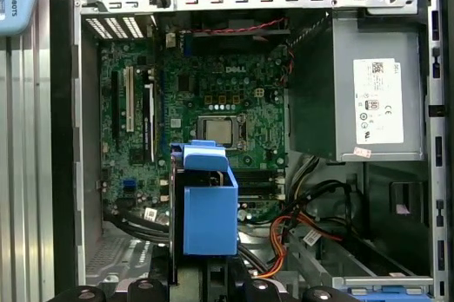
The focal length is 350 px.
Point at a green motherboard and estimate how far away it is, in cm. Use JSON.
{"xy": [182, 96], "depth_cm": 45.8}
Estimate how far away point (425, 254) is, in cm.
31.3
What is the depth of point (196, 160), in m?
0.128
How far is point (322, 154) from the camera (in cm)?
34.6
